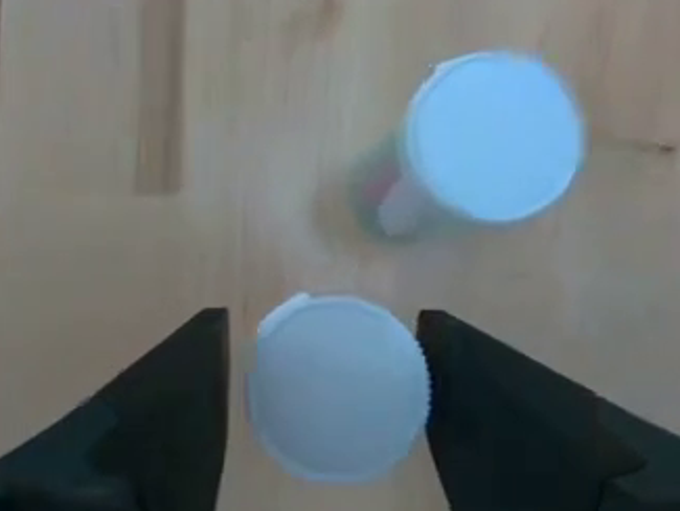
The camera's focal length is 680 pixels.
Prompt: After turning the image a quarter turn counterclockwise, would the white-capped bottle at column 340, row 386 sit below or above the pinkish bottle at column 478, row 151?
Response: below

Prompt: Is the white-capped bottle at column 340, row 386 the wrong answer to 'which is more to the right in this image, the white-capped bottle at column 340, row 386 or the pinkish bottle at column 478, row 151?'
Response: yes

